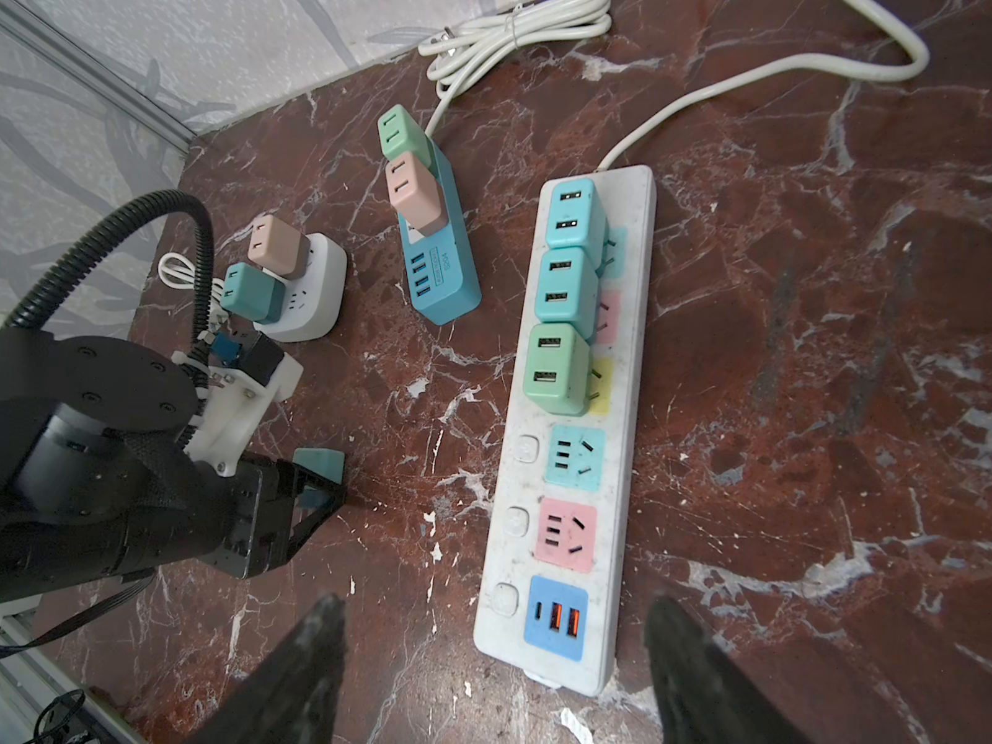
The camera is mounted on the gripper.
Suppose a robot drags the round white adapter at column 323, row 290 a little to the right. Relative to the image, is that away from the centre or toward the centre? toward the centre
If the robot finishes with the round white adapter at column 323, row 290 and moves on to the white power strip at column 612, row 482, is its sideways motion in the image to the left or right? right
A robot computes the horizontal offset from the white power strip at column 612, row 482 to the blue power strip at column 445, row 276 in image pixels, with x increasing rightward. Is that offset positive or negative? negative
